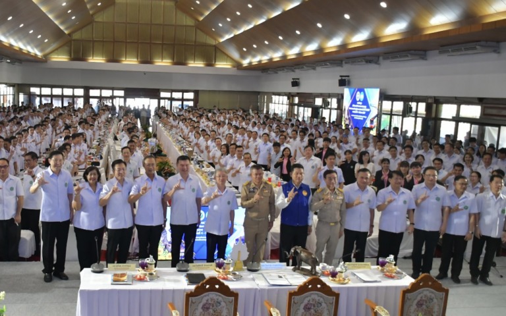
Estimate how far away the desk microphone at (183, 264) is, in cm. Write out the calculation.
Opposite edges: (192, 238), (186, 271)
Actual size across the view ≈ 34.3 cm
Size in pixels = sqrt((192 - 186)^2 + (271 - 238)^2) = 34 px
Focal length ≈ 540 px
Distance from the camera = focal length * actual size / size in pixels = 540 * 34.3 / 34 = 544.8 cm
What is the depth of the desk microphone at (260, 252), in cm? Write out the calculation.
Opposite edges: (265, 237), (258, 270)
Actual size across the view ≈ 36.6 cm
Size in pixels = sqrt((265 - 258)^2 + (270 - 237)^2) = 34 px
Distance from the camera = focal length * actual size / size in pixels = 540 * 36.6 / 34 = 581.3 cm
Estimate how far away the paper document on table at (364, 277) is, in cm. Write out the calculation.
Opposite edges: (351, 272), (381, 280)
Actual size across the view ≈ 32.1 cm
Size in pixels = sqrt((381 - 351)^2 + (280 - 272)^2) = 31 px
Distance from the camera = focal length * actual size / size in pixels = 540 * 32.1 / 31 = 559.2 cm
